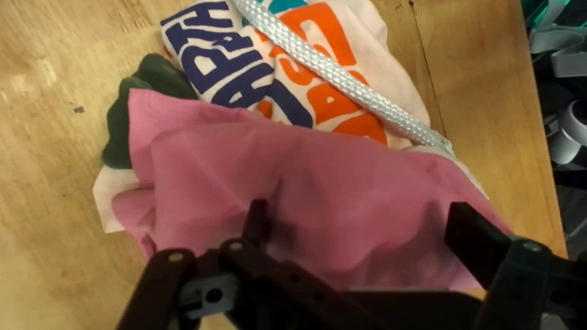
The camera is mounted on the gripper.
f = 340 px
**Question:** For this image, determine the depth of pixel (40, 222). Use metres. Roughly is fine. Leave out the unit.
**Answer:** 0.24

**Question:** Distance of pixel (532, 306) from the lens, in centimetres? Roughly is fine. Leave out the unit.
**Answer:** 8

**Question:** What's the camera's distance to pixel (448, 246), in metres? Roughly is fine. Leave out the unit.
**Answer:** 0.16

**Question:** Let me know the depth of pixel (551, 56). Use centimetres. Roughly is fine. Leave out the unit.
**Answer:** 49

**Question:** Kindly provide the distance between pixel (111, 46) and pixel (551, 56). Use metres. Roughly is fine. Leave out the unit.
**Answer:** 0.57

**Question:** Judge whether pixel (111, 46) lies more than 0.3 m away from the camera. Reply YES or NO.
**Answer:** NO.

